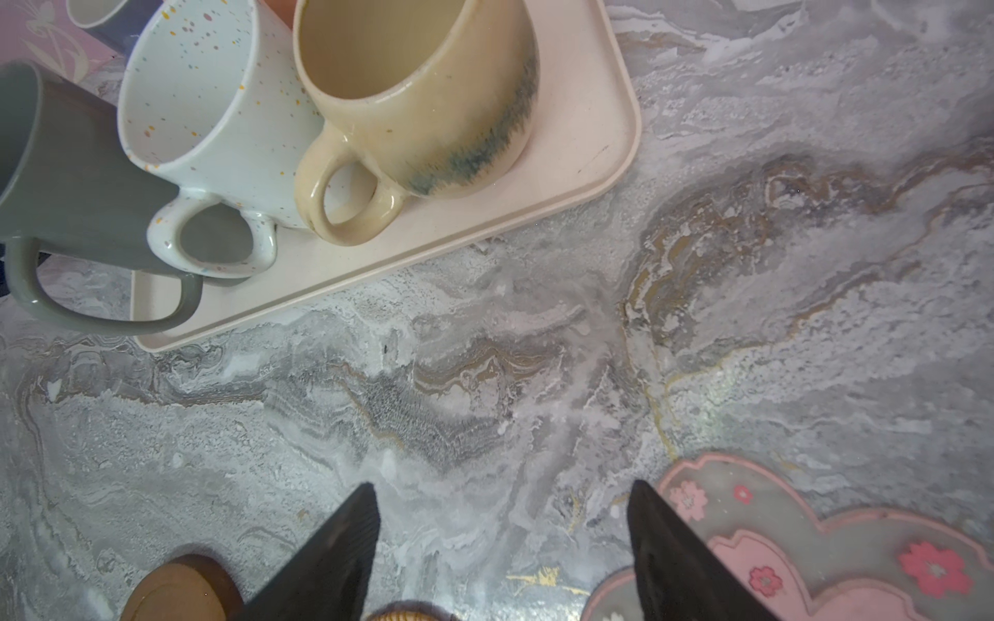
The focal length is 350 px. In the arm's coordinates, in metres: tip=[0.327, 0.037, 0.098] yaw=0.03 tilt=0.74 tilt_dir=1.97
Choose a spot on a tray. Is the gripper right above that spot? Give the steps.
Tray: at (582, 134)
Going straight down, the gripper lands at: (550, 447)
Gap right in the image ≈ 0.025 m
Gap up in the image ≈ 0.154 m
Image right, in the arm's axes = (cos(yaw), sin(yaw)) = (cos(0.03), sin(0.03)) = (1.000, 0.030)
Image up, in the arm's axes = (-sin(yaw), cos(yaw)) = (-0.030, 1.000)
Move = gap right * image right + gap up * image up = 0.025 * (1.000, 0.030) + 0.154 * (-0.030, 1.000) = (0.020, 0.155) m
Target = tip + move = (0.327, 0.037) + (0.020, 0.155) = (0.347, 0.192) m
Length of the move = sqrt(0.020^2 + 0.155^2) = 0.156 m
Lined up (within 0.02 m)? 0.156 >= 0.02, so no
